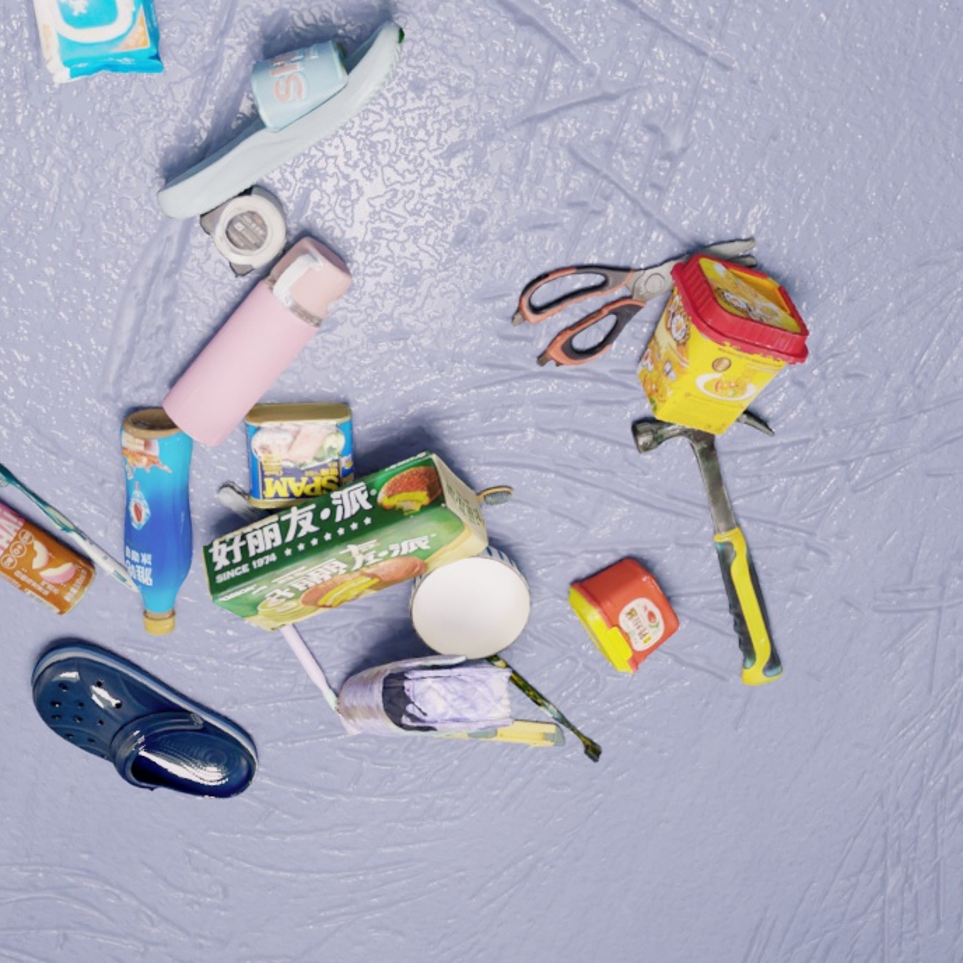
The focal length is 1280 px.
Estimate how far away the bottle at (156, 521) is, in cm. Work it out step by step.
Edges: (156, 407), (161, 635)
True size across the view ≈ 21.2 cm
Apparent size = sqrt((161 - 156)^2 + (635 - 407)^2) = 228 px
Distance from the camera = focal length * true size / apparent size = 1280 * 21.2 / 228 = 119.0 cm
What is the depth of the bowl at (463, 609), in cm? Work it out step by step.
Edges: (410, 603), (531, 603)
True size across the view ≈ 11.7 cm
Apparent size = 531 - 410 = 121 px
Distance from the camera = focal length * true size / apparent size = 1280 * 11.7 / 121 = 123.8 cm
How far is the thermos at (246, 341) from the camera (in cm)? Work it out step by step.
Edges: (332, 249), (183, 431)
True size across the view ≈ 20.4 cm
Apparent size = sqrt((332 - 183)^2 + (431 - 249)^2) = 235 px
Distance from the camera = focal length * true size / apparent size = 1280 * 20.4 / 235 = 111.1 cm
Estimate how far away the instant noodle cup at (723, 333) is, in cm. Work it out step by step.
Edges: (755, 267), (697, 430)
True size across the view ≈ 15.2 cm
Apparent size = sqrt((755 - 697)^2 + (430 - 267)^2) = 173 px
Distance from the camera = focal length * true size / apparent size = 1280 * 15.2 / 173 = 112.5 cm
